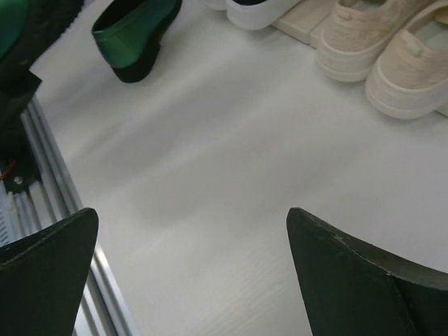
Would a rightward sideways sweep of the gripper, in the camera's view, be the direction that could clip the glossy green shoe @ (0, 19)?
No.
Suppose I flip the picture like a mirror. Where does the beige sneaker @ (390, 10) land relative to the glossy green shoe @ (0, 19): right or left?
Left.
